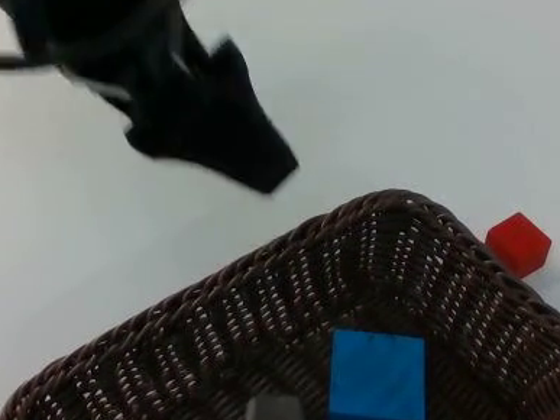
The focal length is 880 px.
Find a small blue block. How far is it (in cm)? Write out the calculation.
Position in the image: (378, 370)
Edges: (331, 391), (424, 398)
Apparent size = sqrt((424 - 331)^2 + (398 - 391)^2) = 93 px
Physical size ≈ 4.8 cm
Depth = focal length * physical size / apparent size = 880 * 4.8 / 93 = 45.4 cm
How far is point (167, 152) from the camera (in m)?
0.341
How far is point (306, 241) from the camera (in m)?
0.525
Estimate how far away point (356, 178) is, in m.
0.645
